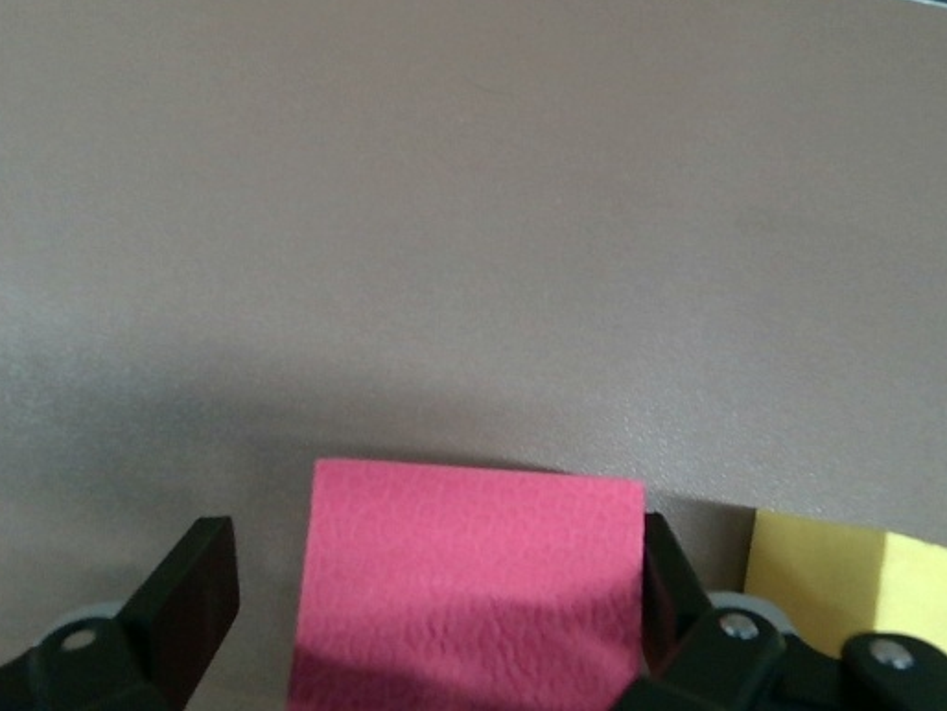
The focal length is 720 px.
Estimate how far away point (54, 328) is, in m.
0.192
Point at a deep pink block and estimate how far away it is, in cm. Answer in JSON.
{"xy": [478, 590], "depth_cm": 12.3}
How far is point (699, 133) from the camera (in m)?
0.213
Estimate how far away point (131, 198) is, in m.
0.202
